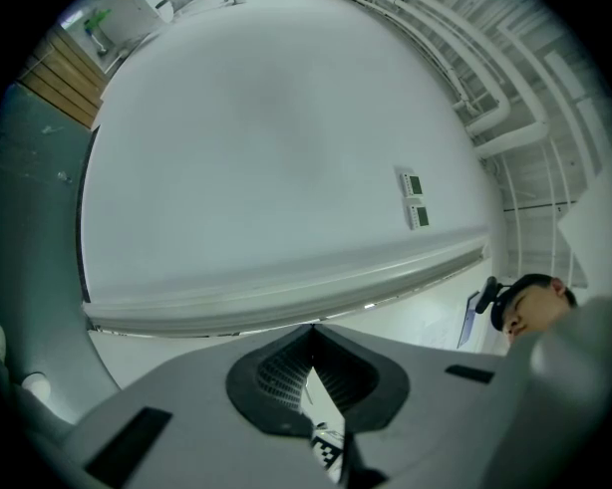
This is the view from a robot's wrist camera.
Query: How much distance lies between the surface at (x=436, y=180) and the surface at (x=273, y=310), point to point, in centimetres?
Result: 79.4
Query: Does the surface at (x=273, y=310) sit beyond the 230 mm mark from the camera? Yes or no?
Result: yes
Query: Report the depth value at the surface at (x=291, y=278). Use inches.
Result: 15.5
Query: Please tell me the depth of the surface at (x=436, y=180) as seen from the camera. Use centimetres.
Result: 49.0
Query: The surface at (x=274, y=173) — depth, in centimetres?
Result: 40.2
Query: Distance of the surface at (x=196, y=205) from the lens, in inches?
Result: 14.6
